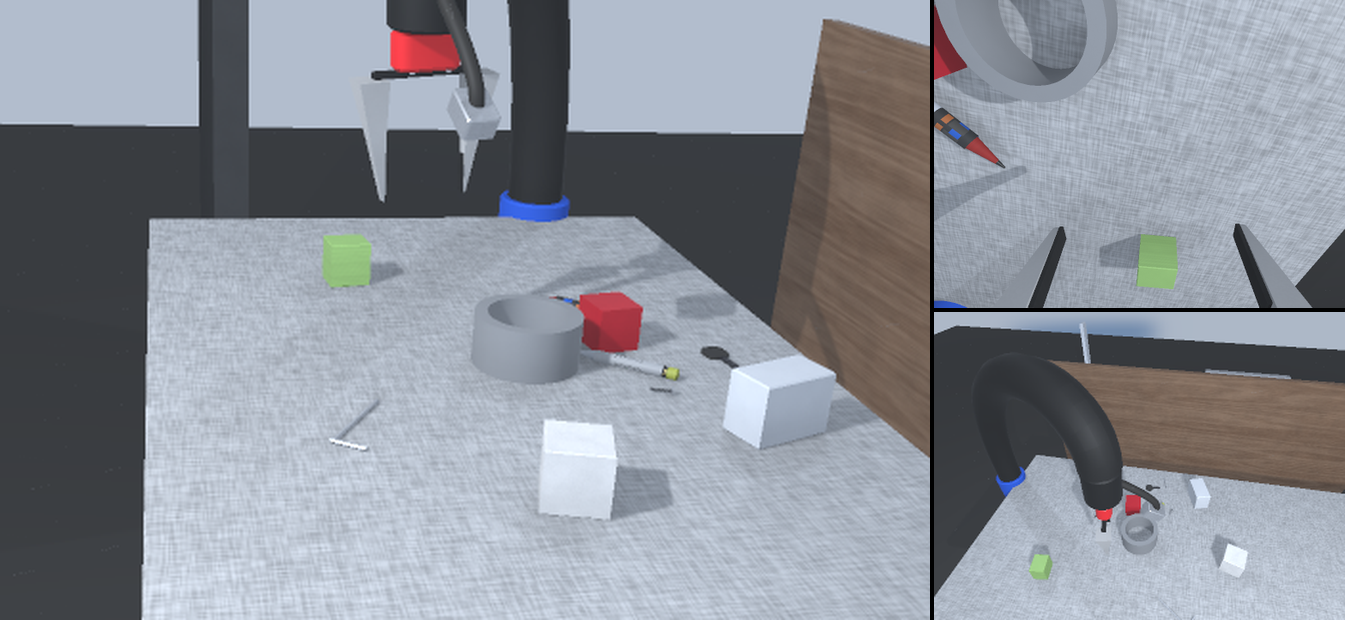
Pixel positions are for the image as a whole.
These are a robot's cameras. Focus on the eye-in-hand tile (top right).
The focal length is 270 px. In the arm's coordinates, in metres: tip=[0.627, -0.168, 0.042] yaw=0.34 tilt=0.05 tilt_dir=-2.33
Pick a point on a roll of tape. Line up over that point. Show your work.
Roll of tape: pixel (991, 41)
Spot straight below the gripper: (1155, 110)
Gap right in the picture ~ -0.113 m
Gap up in the picture ~ 0.059 m
Picture right, in the arm's axes = (cos(yaw), sin(yaw)) = (cos(0.34), sin(0.34)) = (0.943, 0.333)
Picture up, in the arm's axes = (-sin(yaw), cos(yaw)) = (-0.333, 0.943)
Move = gap right * picture right + gap up * picture up = -0.113 * (0.943, 0.333) + 0.059 * (-0.333, 0.943) = (-0.126, 0.018) m
Target = tip + move = (0.627, -0.168) + (-0.126, 0.018) = (0.501, -0.150) m
Length of the move = sqrt((-0.126)**2 + 0.018**2) = 0.127 m
Lined up before moving (within 0.02 m)? 0.127 >= 0.02, so no
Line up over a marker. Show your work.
Marker: pixel (949, 125)
Spot straight below the gripper: (1155, 110)
Gap right in the picture ~ -0.179 m
Gap up in the picture ~ -0.009 m
Picture right, in the arm's axes = (cos(yaw), sin(yaw)) = (cos(0.34), sin(0.34)) = (0.943, 0.333)
Picture up, in the arm's axes = (-sin(yaw), cos(yaw)) = (-0.333, 0.943)
Move = gap right * picture right + gap up * picture up = -0.179 * (0.943, 0.333) + (-0.009) * (-0.333, 0.943) = (-0.166, -0.068) m
Target = tip + move = (0.627, -0.168) + (-0.166, -0.068) = (0.461, -0.236) m
Length of the move = sqrt((-0.166)**2 + (-0.068)**2) = 0.179 m
Lined up before moving (within 0.02 m)? 0.179 >= 0.02, so no
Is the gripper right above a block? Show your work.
Block: pixel (1157, 261)
Spot straight below the gripper: (1155, 110)
Gap right in the picture ~ 0.002 m
Gap up in the picture ~ -0.156 m
Picture right, in the arm's axes = (cos(yaw), sin(yaw)) = (cos(0.34), sin(0.34)) = (0.943, 0.333)
Picture up, in the arm's axes = (-sin(yaw), cos(yaw)) = (-0.333, 0.943)
Move = gap right * picture right + gap up * picture up = 0.002 * (0.943, 0.333) + (-0.156) * (-0.333, 0.943) = (0.054, -0.146) m
Target = tip + move = (0.627, -0.168) + (0.054, -0.146) = (0.681, -0.314) m
Length of the move = sqrt(0.054**2 + (-0.146)**2) = 0.156 m
Lined up (within 0.02 m)? 0.156 >= 0.02, so no
